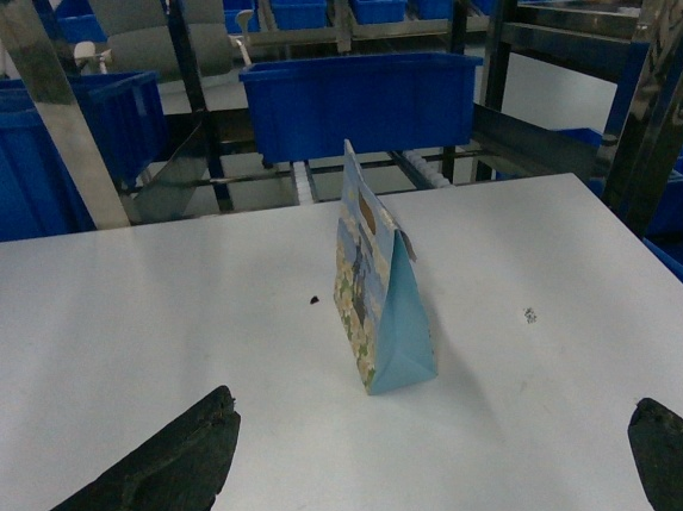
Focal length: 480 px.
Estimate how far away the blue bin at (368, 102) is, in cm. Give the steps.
Real size ≈ 44.1 cm
Edges: (250, 114), (472, 93)
Apparent size = sqrt((472 - 250)^2 + (114 - 93)^2) = 223 px
Distance = focal length * real size / apparent size = 480 * 44.1 / 223 = 94.9 cm
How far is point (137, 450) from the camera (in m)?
0.077
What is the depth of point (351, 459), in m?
0.329
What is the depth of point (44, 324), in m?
0.435
